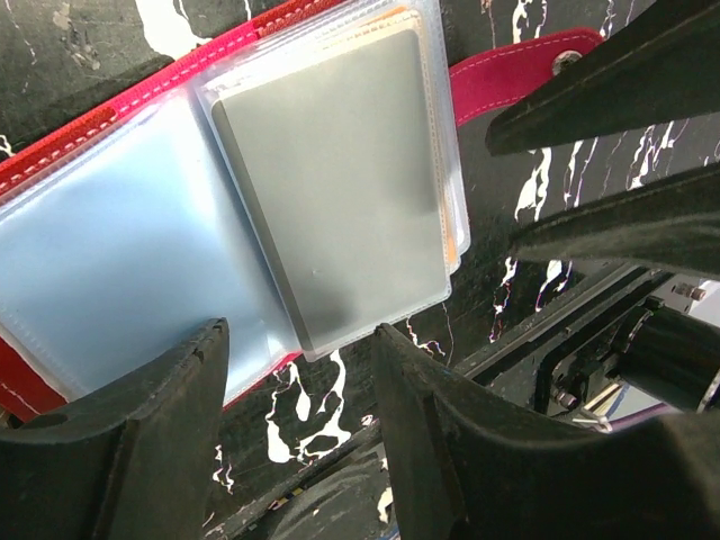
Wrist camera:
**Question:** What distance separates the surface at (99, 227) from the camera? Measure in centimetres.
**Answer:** About 10 cm from the camera.

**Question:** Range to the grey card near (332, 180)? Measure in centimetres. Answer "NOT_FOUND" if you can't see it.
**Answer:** Approximately 13 cm.

